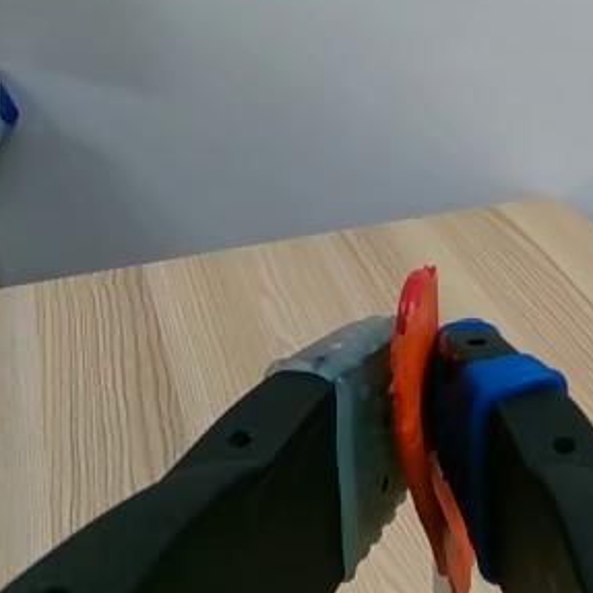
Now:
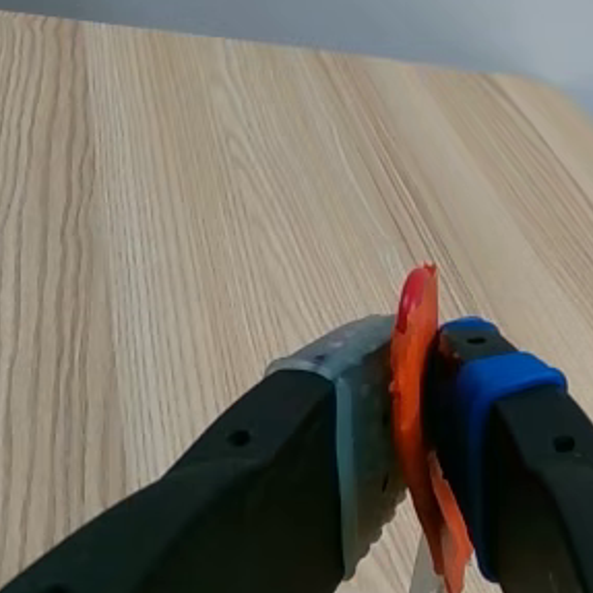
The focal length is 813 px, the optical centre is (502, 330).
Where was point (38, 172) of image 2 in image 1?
[137, 426]
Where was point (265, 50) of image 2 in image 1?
[297, 245]
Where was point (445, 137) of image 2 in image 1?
[464, 289]
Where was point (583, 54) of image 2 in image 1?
[575, 169]
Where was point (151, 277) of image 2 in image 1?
hidden
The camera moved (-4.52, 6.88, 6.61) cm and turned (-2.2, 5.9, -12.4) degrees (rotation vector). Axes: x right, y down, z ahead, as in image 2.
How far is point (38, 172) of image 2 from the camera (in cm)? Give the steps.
Match in image 1: (137, 426)
Lens distortion: too large to triangulate
Estimated depth ≈ 42.6 cm
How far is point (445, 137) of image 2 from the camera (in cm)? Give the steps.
Match in image 1: (464, 289)
Lens distortion: small
Without the rotation = (464, 289) rotated by (2.2, -5.9, 12.4) degrees = (393, 241)
Shift in y = 241 - 137 = 104 px
Pixels from centre = 241 - 330 = -89 px
Depth = (focal length * move down - pixels from centre * move ahead) / shift = (813 * 6.88 - (-89) * 6.61) / 104 = (5593.44 - (-588.29)) / 104 = 6181.73 / 104 = 59.4 cm
